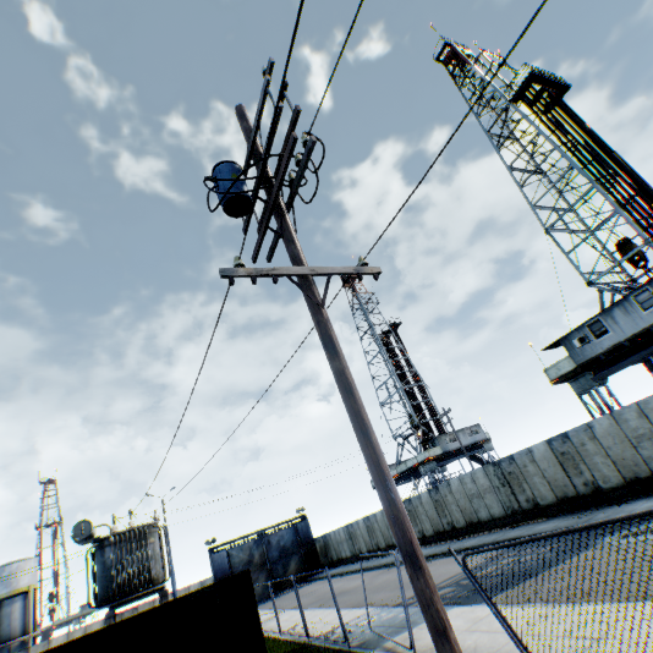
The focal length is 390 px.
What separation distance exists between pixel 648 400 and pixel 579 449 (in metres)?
4.07

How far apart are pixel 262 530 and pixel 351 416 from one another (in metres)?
44.8

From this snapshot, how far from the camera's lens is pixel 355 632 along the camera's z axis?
1325 cm

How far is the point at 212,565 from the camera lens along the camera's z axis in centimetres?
3970

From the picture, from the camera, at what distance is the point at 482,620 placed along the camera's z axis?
31.8 feet

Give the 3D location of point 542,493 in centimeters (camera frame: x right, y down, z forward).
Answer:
(1138, 877, 2038)

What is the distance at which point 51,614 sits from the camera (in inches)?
3176

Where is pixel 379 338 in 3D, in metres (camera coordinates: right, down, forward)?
(7.66, 1.63, 55.55)

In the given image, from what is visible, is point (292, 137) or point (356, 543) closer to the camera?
point (292, 137)

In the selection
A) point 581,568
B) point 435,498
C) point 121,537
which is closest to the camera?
point 581,568

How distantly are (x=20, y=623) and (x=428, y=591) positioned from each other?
197 feet

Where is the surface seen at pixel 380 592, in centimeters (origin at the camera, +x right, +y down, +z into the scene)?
(276, 1330, 1957)

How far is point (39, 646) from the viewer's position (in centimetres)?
3031

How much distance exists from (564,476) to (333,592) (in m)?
13.5

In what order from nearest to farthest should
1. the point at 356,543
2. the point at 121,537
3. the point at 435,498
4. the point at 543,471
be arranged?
1. the point at 121,537
2. the point at 543,471
3. the point at 435,498
4. the point at 356,543

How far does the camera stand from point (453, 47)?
33910 mm

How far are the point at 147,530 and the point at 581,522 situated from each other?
19.3 m

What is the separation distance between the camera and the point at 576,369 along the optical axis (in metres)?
21.7

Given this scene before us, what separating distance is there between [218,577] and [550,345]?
3766 cm

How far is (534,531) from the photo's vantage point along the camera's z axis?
1807 cm

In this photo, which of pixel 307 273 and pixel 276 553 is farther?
pixel 276 553

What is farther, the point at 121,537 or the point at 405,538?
the point at 121,537

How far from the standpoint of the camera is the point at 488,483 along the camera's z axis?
23401 millimetres
